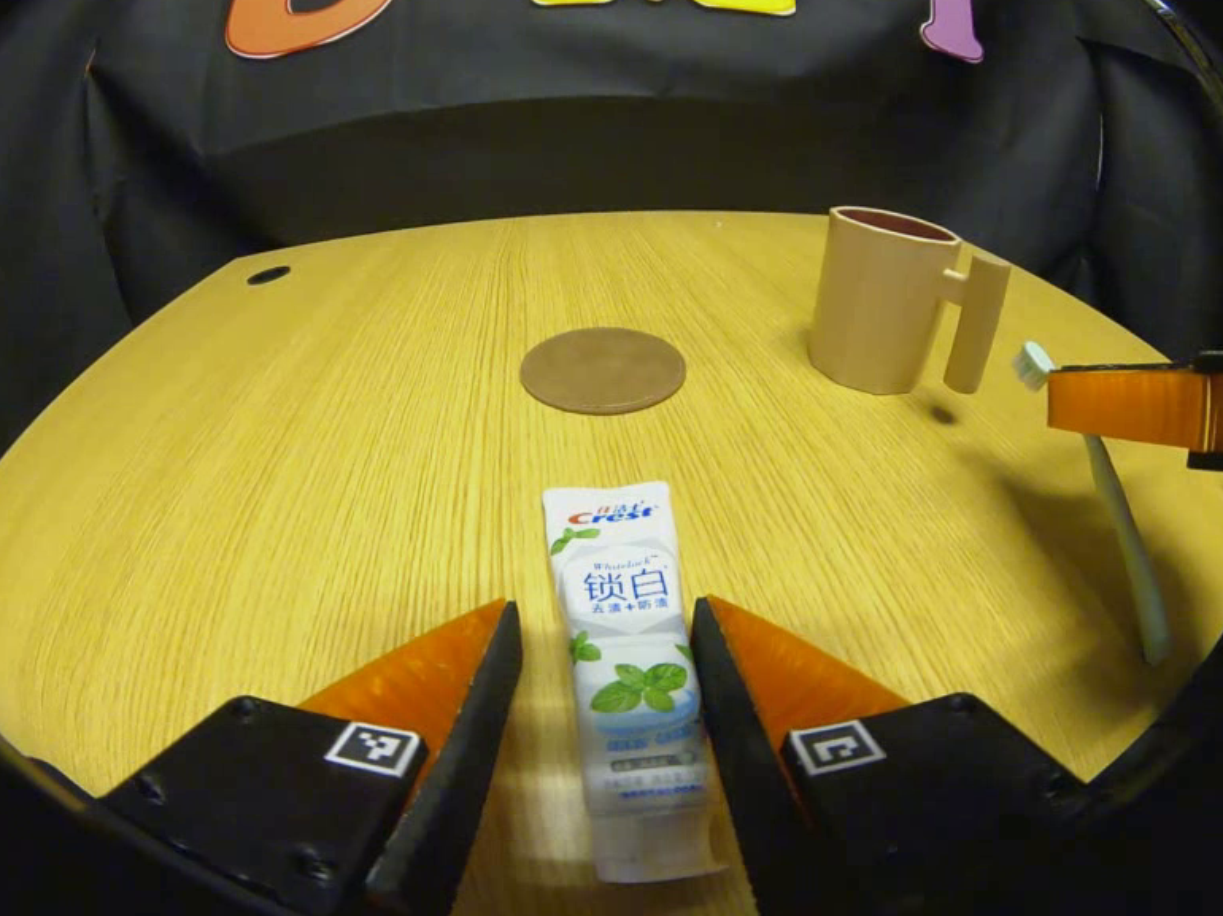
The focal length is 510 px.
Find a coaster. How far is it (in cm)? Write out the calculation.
Location: (602, 369)
Edges: (520, 371), (686, 371)
Apparent span = 686 - 520 = 166 px
Actual span ≈ 9.4 cm
Distance = focal length · actual span / apparent span = 510 · 9.4 / 166 = 28.9 cm
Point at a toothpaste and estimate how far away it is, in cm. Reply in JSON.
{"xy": [626, 659], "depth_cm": 12.6}
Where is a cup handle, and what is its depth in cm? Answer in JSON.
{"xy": [976, 323], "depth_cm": 19.7}
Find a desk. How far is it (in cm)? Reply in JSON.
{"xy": [269, 491], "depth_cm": 19.8}
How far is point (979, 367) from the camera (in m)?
0.208
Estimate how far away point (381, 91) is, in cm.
45.0
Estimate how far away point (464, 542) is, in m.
0.182
